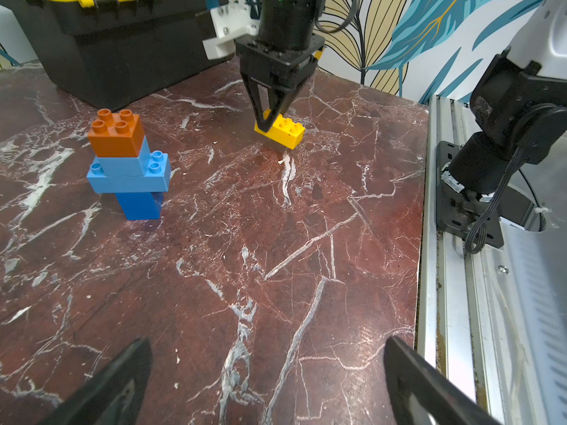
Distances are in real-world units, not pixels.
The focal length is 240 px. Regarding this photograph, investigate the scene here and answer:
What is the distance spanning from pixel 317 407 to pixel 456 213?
0.904 ft

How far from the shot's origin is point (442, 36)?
517 mm

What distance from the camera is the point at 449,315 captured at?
24.2 centimetres

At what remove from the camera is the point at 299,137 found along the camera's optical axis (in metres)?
0.336

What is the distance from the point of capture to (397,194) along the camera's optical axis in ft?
1.119

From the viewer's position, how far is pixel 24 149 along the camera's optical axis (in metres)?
0.274

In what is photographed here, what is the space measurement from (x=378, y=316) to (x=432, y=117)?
17.45 inches

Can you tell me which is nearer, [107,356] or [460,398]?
[460,398]

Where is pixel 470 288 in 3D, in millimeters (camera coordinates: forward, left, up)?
(264, -193, -74)

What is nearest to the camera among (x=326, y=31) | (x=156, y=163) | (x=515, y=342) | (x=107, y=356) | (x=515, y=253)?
(x=107, y=356)

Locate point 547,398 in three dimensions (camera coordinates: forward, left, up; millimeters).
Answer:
(208, -209, -139)

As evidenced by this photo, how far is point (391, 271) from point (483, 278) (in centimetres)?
10.1

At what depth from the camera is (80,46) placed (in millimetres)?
271

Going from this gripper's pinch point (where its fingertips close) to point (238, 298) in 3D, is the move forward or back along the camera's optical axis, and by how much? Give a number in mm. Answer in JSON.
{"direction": "forward", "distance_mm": 118}

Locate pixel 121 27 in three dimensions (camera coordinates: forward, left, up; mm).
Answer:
(302, 218, 233)

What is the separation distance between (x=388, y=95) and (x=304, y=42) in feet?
1.229

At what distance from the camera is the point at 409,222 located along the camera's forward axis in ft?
1.020

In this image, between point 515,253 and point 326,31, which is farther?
point 326,31

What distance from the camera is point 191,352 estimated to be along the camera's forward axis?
18.1 centimetres

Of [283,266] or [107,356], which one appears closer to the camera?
[107,356]

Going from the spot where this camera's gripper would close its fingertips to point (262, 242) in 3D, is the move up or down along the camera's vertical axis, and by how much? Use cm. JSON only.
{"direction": "up", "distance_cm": 2.0}

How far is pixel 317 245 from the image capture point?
264 mm

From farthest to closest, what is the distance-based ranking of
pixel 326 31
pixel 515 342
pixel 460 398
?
pixel 326 31 → pixel 515 342 → pixel 460 398

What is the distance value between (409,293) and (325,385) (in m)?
0.122

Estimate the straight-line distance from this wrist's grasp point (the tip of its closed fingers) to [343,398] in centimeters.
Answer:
13.0

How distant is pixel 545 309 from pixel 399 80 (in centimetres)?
51.3

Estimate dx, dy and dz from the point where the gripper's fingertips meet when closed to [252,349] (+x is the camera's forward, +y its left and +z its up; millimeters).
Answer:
(95, 18, -53)
